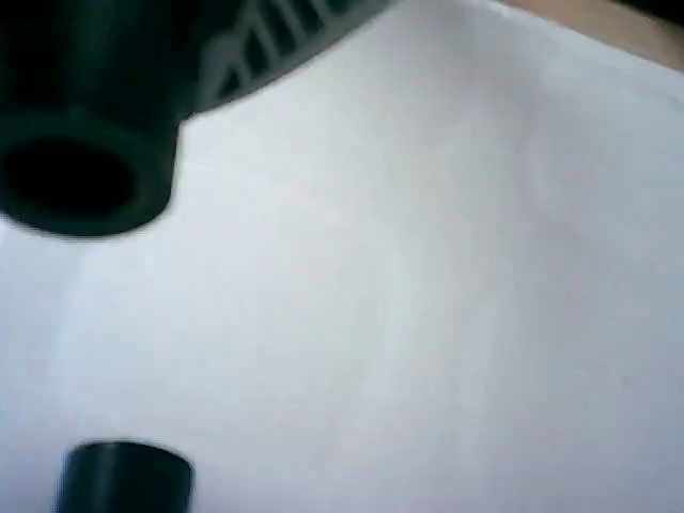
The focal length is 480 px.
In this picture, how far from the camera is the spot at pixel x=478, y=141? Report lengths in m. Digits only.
0.184

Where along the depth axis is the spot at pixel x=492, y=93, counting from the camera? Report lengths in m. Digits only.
0.175

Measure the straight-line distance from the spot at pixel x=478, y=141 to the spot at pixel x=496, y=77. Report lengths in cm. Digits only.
2.4

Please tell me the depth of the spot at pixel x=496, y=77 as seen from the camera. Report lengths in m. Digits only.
0.172

